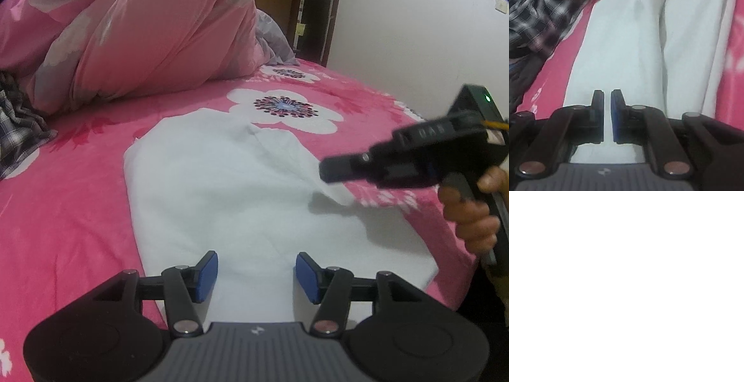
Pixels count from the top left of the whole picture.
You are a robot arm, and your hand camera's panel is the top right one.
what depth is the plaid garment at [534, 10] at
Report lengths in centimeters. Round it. 58 centimeters
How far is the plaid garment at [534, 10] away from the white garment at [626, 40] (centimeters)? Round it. 45 centimeters
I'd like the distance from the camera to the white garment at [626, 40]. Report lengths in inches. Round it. 9 inches
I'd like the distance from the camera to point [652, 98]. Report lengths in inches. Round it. 7 inches
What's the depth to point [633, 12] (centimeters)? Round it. 24 centimeters
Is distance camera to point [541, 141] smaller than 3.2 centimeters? no
